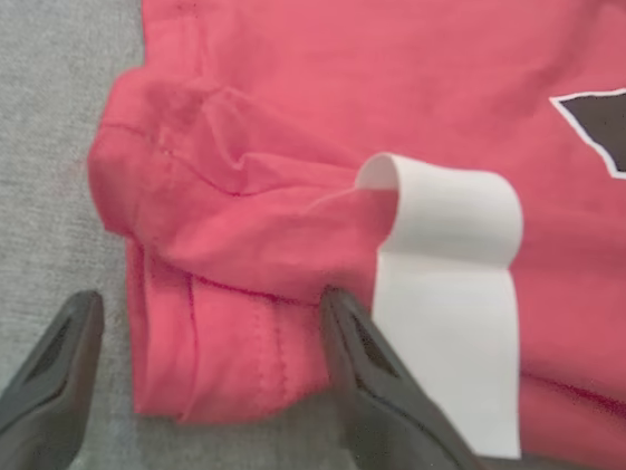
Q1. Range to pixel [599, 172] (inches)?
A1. 6.8 in

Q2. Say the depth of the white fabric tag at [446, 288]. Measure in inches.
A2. 4.3 in

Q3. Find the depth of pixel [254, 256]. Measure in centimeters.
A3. 10.5 cm

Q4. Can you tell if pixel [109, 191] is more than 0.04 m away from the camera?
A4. yes

